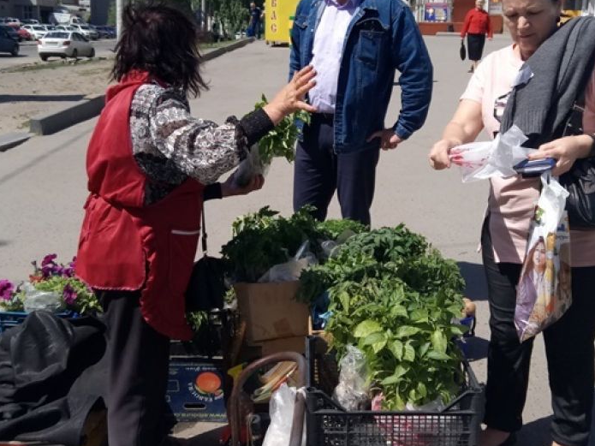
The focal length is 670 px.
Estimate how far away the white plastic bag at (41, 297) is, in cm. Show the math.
Edges: (23, 300), (61, 300)
Actual span ≈ 18.8 cm
Span in the image = 61 - 23 = 38 px
Distance = focal length * actual span / span in the image = 670 * 18.8 / 38 = 331.5 cm
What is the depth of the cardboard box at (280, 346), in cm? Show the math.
Edges: (254, 348), (307, 344)
Actual span ≈ 24.6 cm
Span in the image = sqrt((307 - 254)^2 + (348 - 344)^2) = 53 px
Distance = focal length * actual span / span in the image = 670 * 24.6 / 53 = 311.0 cm
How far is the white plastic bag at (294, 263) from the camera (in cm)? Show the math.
Edges: (258, 281), (310, 242)
Actual span ≈ 30.6 cm
Span in the image = sqrt((310 - 258)^2 + (281 - 242)^2) = 65 px
Distance = focal length * actual span / span in the image = 670 * 30.6 / 65 = 315.4 cm
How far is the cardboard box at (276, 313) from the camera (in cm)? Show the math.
Edges: (238, 312), (309, 312)
Actual span ≈ 32.5 cm
Span in the image = 309 - 238 = 71 px
Distance = focal length * actual span / span in the image = 670 * 32.5 / 71 = 306.7 cm
